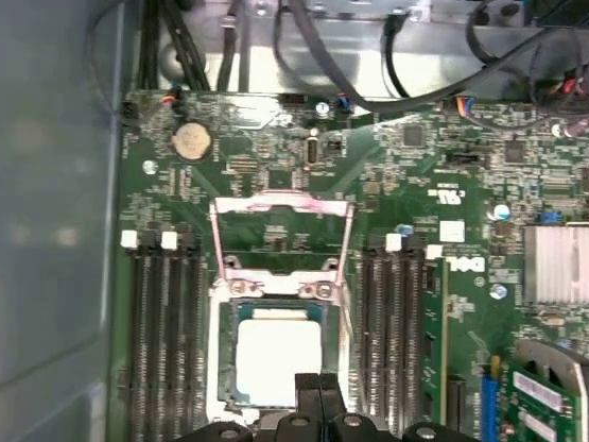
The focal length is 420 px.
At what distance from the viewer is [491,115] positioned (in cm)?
23.9

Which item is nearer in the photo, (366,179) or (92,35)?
(92,35)

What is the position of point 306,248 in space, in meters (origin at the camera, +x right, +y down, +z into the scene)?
(0.006, 0.015, 0.232)

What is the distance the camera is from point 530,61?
236mm

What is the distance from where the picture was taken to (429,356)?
0.215 meters

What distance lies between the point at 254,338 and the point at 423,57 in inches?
7.52

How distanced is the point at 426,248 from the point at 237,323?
0.350 ft

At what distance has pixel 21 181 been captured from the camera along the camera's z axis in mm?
149

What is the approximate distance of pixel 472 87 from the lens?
0.822 feet

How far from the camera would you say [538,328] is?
0.763 ft

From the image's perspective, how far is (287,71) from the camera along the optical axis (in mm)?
250

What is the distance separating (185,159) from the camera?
229 millimetres

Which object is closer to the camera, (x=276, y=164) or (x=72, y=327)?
(x=72, y=327)

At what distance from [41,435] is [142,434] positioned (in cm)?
6.3

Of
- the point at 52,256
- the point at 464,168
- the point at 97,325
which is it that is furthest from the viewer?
the point at 464,168

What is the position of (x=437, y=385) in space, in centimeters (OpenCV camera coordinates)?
(6.9, 7.9, 20.2)

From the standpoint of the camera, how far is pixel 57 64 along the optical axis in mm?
169

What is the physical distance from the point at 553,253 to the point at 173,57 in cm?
24.3

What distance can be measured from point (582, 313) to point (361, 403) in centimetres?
13.3

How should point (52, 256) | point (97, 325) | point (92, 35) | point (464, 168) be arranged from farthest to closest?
point (464, 168) → point (97, 325) → point (92, 35) → point (52, 256)

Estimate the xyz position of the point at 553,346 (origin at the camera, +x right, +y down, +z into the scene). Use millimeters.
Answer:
(114, 55, 184)

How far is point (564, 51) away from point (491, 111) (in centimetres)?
5.6
